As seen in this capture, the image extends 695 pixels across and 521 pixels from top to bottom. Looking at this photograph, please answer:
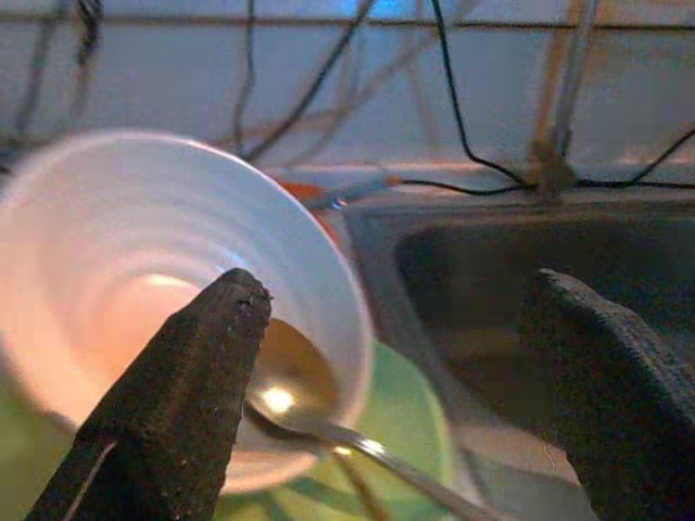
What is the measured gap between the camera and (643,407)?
63mm

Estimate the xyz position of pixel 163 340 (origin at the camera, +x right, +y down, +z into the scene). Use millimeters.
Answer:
(-31, 13, 72)

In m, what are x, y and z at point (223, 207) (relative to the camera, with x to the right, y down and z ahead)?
(-0.068, -0.030, 0.234)

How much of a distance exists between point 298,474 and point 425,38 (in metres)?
0.464

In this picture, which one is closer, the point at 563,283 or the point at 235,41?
the point at 563,283

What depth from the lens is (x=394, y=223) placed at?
47.8cm

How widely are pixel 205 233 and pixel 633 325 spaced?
0.667ft

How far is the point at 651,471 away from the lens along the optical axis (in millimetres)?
61

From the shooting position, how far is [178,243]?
0.738ft

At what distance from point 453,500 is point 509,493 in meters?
0.027

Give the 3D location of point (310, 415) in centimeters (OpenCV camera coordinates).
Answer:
(-1.7, 6.6, 19.1)

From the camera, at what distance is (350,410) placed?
0.659 feet

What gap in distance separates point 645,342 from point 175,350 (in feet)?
0.241

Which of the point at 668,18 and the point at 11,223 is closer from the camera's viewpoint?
the point at 11,223

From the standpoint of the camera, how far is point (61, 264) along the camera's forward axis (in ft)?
0.556

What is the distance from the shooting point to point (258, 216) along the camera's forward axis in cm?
24.2

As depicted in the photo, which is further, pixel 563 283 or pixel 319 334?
pixel 319 334

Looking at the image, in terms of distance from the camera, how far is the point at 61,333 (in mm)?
166

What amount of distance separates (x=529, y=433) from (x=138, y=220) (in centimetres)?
21.6

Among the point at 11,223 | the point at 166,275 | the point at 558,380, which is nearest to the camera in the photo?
the point at 558,380

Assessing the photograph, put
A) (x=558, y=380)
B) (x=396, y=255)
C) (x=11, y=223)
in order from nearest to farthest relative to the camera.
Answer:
1. (x=558, y=380)
2. (x=11, y=223)
3. (x=396, y=255)

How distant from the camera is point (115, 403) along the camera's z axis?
0.062m

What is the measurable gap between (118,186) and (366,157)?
1.257 ft
